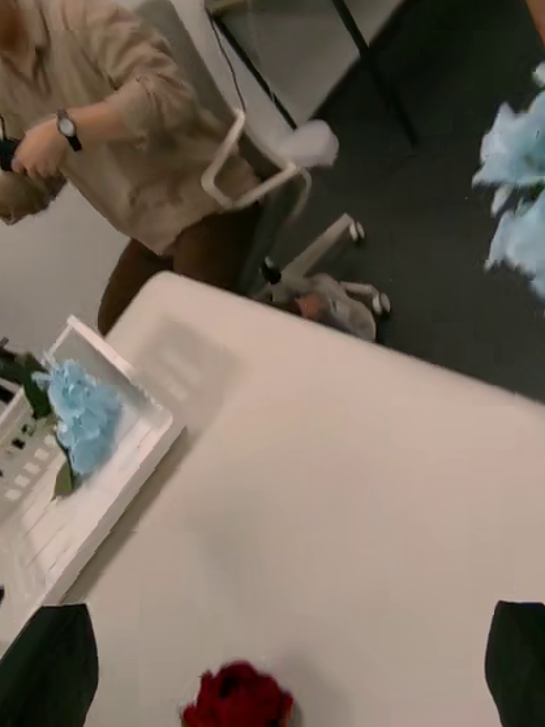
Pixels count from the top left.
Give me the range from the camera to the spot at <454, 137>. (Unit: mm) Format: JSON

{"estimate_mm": 2042}

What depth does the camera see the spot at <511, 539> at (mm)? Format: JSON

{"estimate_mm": 368}

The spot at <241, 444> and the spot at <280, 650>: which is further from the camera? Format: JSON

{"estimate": "spot at <241, 444>"}

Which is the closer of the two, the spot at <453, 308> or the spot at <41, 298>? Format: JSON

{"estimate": "spot at <453, 308>"}

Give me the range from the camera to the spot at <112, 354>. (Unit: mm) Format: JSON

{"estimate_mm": 663}

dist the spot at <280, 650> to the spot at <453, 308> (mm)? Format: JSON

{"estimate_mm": 1346}

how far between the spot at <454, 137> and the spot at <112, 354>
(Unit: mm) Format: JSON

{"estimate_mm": 1892}

